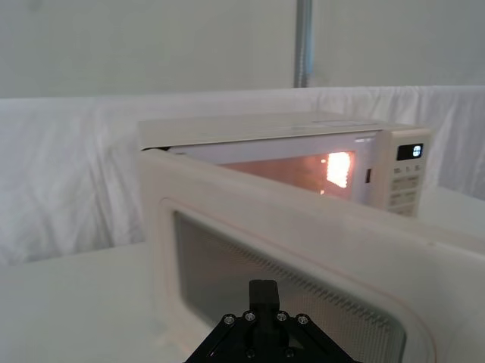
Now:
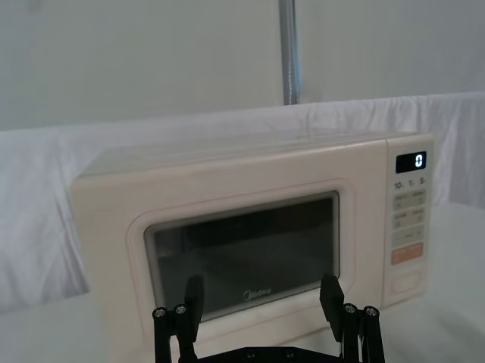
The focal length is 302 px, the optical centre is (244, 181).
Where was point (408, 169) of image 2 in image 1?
[406, 157]
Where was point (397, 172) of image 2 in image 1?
[397, 159]
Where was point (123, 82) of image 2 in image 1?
[144, 53]
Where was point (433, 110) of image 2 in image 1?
[433, 100]
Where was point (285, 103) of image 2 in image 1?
[296, 83]
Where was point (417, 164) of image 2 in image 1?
[415, 154]
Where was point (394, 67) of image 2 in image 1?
[401, 55]
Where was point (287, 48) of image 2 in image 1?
[302, 30]
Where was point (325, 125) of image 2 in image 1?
[333, 109]
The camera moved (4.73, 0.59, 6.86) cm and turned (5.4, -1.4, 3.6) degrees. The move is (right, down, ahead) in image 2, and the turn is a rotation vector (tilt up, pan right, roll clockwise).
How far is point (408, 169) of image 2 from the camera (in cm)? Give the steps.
Same point in image 1: (406, 157)
Lens distortion: small
Without the rotation = (406, 157) rotated by (-5.4, 1.4, -3.6) degrees = (414, 175)
Disparity in x = 414 - 408 = 6 px, too small to triangulate
Estimated depth ≈ 38.9 cm
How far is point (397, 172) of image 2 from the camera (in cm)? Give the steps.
Same point in image 1: (397, 159)
Lens distortion: small
Without the rotation = (397, 159) rotated by (-5.4, 1.4, -3.6) degrees = (405, 178)
Disparity in x = 405 - 397 = 8 px, too small to triangulate
Estimated depth ≈ 38.4 cm
